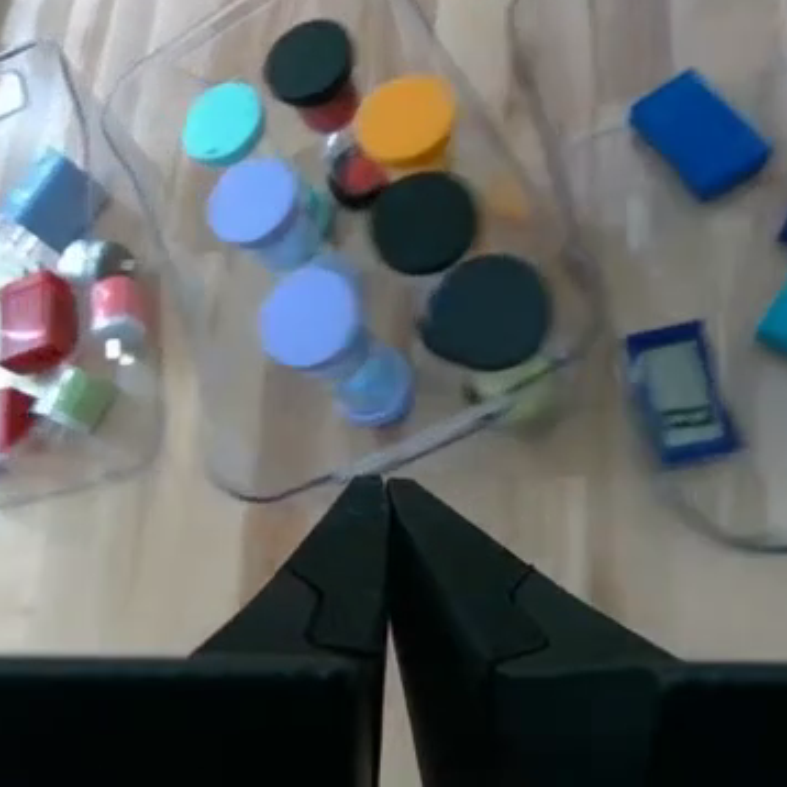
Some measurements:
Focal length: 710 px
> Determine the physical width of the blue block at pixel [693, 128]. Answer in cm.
3.8
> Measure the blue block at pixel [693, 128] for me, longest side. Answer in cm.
6.5
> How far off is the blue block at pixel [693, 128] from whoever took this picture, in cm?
34.9
